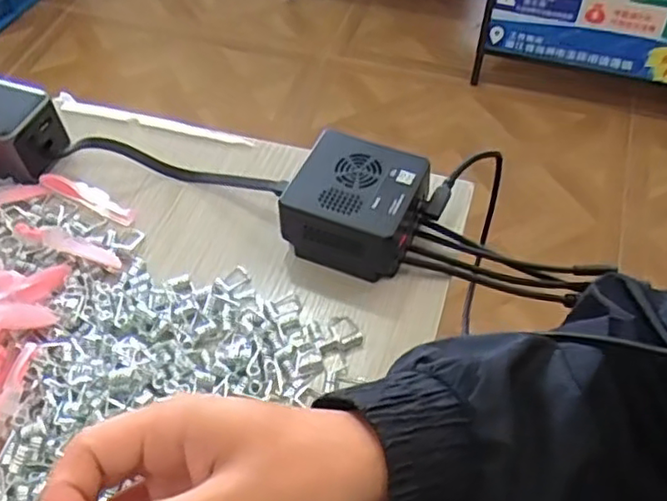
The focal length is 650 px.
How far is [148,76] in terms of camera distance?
5.709 ft

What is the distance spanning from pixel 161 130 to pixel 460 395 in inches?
13.46

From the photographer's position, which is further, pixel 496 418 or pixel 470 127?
pixel 470 127

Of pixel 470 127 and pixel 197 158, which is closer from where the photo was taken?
pixel 197 158

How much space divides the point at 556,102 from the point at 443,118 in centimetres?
29.6

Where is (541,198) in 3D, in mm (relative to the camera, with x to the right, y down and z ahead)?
(465, -113, 1460)

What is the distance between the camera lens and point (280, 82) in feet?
5.519

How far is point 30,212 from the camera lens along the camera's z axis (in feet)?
1.514

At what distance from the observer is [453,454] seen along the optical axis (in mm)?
270

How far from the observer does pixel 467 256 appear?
0.433 meters

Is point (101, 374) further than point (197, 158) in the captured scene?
No

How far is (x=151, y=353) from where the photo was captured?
0.382m

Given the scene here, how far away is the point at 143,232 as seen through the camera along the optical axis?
0.454 m

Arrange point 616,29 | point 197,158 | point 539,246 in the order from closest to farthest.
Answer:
point 197,158 → point 539,246 → point 616,29

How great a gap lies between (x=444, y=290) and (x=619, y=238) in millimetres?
1143

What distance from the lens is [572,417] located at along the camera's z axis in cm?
28.6

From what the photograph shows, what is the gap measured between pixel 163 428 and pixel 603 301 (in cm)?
25.0

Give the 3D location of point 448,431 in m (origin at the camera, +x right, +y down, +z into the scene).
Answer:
(0.049, 0.077, 0.275)

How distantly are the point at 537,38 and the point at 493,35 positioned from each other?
110 mm

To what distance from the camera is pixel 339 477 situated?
243 mm

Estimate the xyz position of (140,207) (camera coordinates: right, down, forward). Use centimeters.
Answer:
(-13.8, -3.0, 46.7)

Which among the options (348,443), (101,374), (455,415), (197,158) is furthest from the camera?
(197,158)

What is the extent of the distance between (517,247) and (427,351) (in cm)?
115.6
